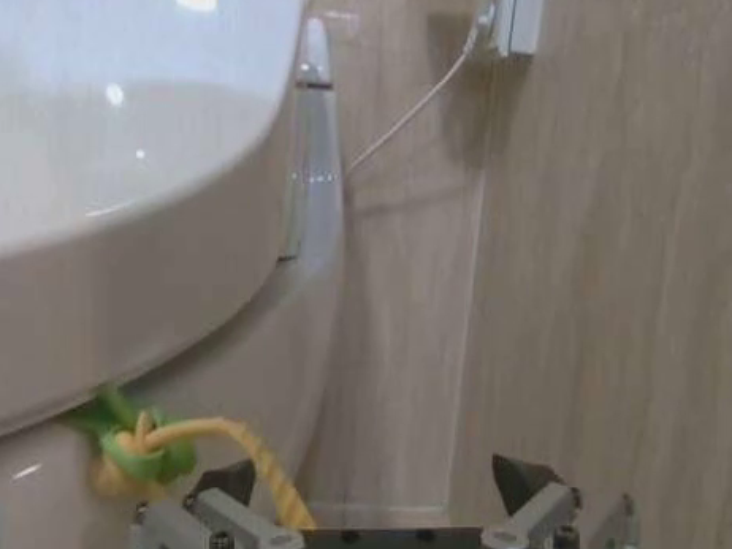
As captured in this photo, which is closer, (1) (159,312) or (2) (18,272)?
(2) (18,272)

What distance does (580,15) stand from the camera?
58.7 centimetres

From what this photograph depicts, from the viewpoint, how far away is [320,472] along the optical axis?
0.816 m

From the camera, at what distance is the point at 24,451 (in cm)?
18.9

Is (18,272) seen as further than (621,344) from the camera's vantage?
No

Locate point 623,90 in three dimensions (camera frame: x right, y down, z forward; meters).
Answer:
(0.242, -0.129, 0.492)

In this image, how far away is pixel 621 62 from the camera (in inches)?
19.68

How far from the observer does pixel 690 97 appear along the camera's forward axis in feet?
1.326

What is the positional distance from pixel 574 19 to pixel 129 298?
0.563 metres

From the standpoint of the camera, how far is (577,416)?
0.510 metres

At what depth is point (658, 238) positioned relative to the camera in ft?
1.386

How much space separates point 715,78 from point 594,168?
0.503ft

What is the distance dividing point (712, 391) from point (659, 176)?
144 mm

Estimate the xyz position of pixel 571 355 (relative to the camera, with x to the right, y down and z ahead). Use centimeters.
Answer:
(21.5, 6.4, 53.6)

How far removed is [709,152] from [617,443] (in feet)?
0.629

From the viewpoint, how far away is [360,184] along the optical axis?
30.31 inches

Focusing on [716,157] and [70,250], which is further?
[716,157]
